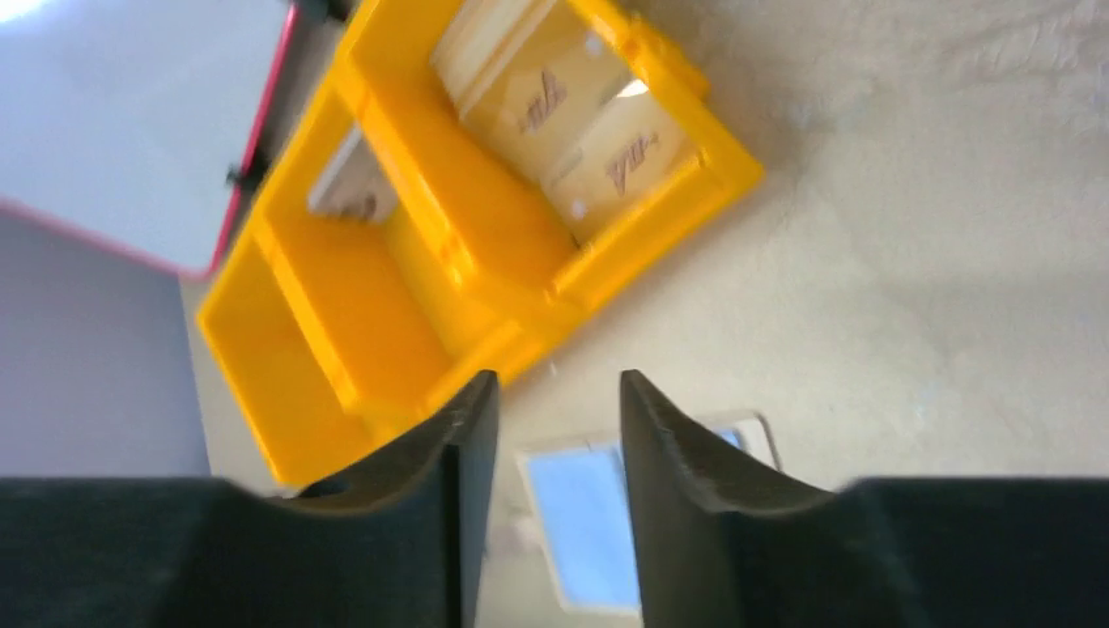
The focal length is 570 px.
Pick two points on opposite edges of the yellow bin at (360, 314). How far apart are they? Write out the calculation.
Real size ≈ 18.3 cm
Edges: (326, 76), (549, 351)
Size in pixels = √((549 − 326)² + (351 − 76)²) = 354 px
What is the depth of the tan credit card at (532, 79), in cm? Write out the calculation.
Real size ≈ 5.7 cm
Edges: (499, 51), (588, 127)
Size in pixels = √((588 − 499)² + (127 − 51)²) = 117 px
Depth = focal length × real size ÷ size in pixels = 570 × 5.7 ÷ 117 = 27.8 cm
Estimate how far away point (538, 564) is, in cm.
37.2
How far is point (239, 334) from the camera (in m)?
0.417
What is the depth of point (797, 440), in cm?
26.6
